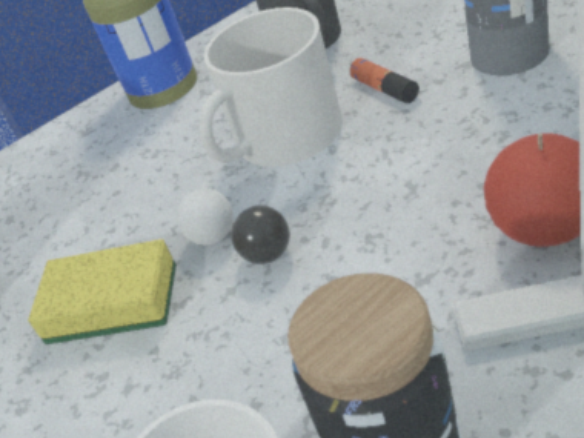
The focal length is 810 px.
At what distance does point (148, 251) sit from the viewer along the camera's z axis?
549mm

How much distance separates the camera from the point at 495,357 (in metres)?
0.449

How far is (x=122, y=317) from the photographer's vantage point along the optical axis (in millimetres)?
524

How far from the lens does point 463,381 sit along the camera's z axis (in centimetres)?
44.2

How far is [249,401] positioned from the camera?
18.41 inches

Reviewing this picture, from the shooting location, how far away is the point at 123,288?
0.527m

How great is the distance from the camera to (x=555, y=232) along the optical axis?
0.467 metres

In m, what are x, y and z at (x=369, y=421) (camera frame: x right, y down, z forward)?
(0.032, 0.083, 0.331)

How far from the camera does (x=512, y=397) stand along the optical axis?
42.8 centimetres

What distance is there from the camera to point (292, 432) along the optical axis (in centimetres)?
44.5
